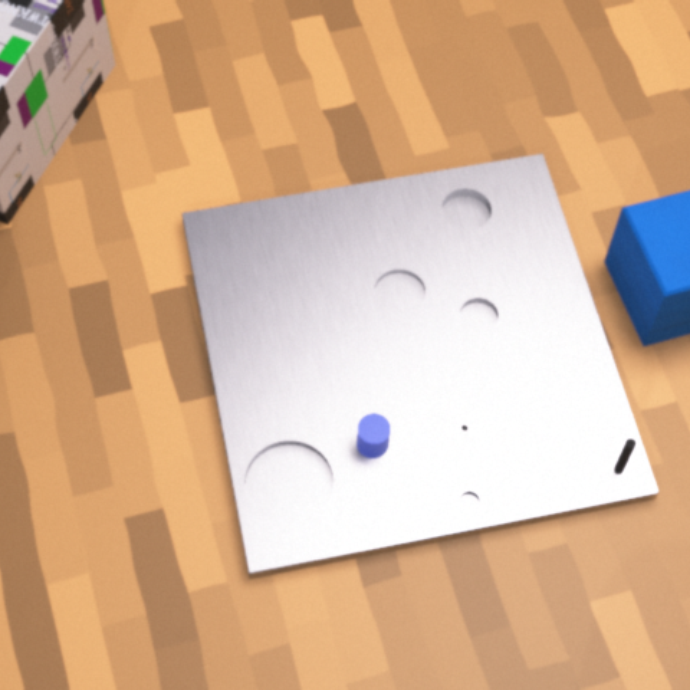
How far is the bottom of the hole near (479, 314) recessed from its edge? 0.5 cm.
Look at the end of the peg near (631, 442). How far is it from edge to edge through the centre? 0.6 cm.
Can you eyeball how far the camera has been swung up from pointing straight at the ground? 29°.
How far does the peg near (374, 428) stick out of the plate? 1.7 cm.
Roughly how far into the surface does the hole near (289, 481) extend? 0.5 cm.
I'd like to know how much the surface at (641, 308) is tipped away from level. 90°.
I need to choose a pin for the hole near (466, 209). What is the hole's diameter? 2.7 cm.
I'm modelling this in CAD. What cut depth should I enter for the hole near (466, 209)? 0.7 cm.
